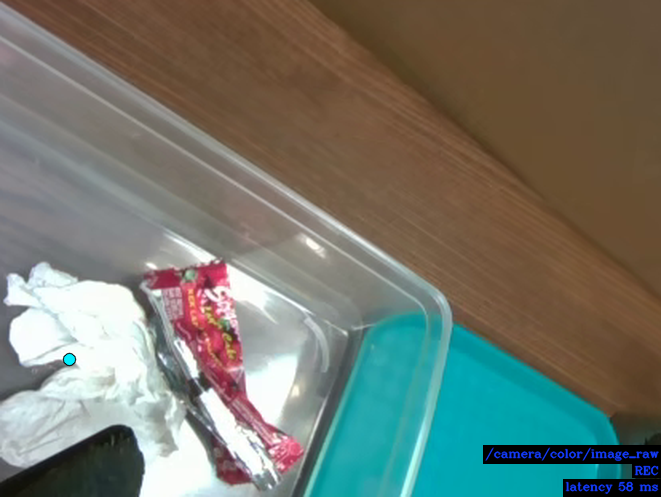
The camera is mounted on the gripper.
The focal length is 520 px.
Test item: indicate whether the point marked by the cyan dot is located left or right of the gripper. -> The answer is left.
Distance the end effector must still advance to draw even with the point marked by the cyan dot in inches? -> Close to 5.8 in.
